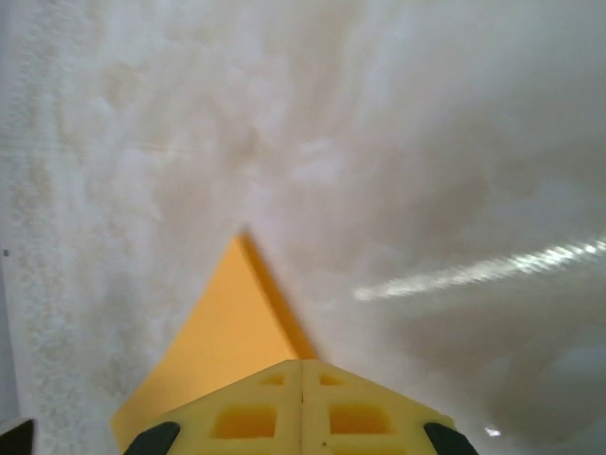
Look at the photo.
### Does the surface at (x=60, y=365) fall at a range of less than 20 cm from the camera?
no

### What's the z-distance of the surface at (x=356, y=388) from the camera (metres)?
0.075 m

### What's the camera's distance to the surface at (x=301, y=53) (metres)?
0.119 m

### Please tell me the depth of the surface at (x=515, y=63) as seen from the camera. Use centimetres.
7.8 cm

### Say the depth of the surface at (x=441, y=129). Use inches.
3.5 in

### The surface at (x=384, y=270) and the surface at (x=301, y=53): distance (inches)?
2.8 in

